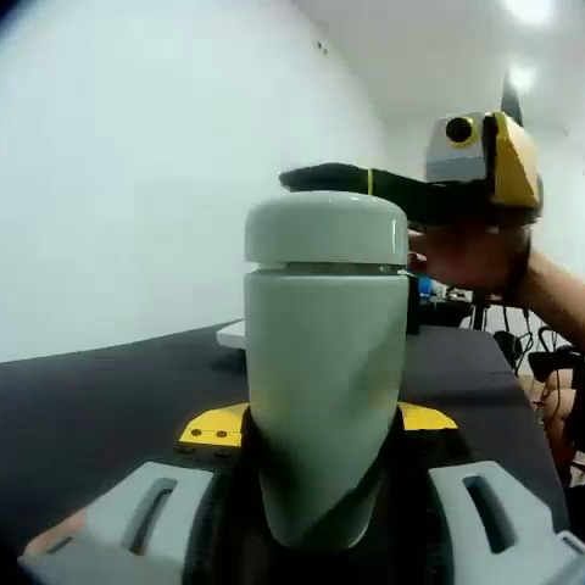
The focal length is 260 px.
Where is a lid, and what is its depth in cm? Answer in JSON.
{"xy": [313, 226], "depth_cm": 7.0}
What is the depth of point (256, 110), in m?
0.727
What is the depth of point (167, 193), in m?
0.510
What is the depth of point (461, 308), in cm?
111.9
